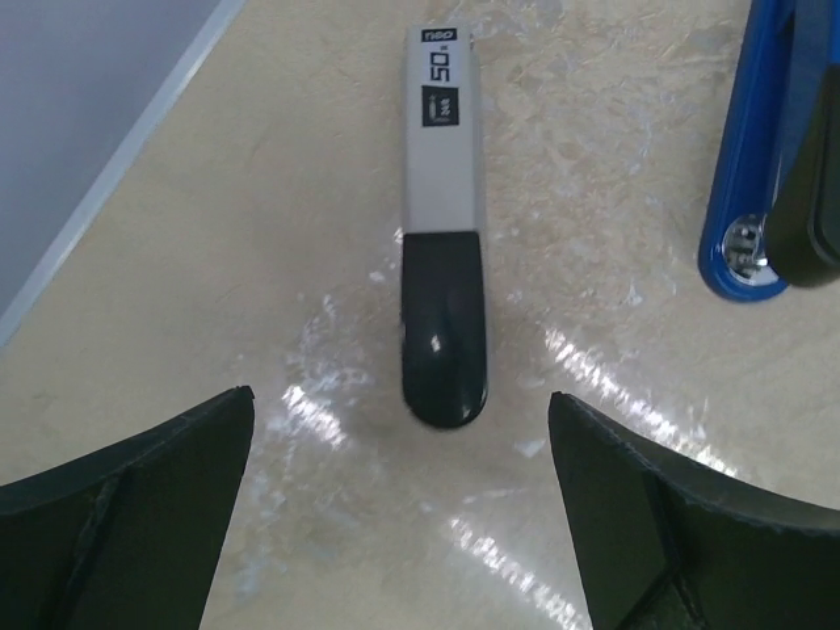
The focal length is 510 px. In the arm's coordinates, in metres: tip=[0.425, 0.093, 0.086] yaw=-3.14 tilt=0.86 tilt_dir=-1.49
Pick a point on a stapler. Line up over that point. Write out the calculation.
Stapler: pixel (771, 232)
Where the gripper would land: (406, 396)
Gap right in the image ≈ 0.121 m
Gap up in the image ≈ 0.055 m
Image right, in the arm's axes = (cos(yaw), sin(yaw)) = (cos(-3.14), sin(-3.14)) = (-1.000, -0.002)
Image up, in the arm's axes = (-sin(yaw), cos(yaw)) = (0.002, -1.000)
Move = gap right × image right + gap up × image up = 0.121 × (-1.000, -0.002) + 0.055 × (0.002, -1.000) = (-0.121, -0.055) m
Goal = tip + move = (0.425, 0.093) + (-0.121, -0.055) = (0.304, 0.038) m
Length of the move = √((-0.121)² + (-0.055)²) = 0.133 m
Lined up already (within 0.02 m)? 0.133 ≥ 0.02, so no
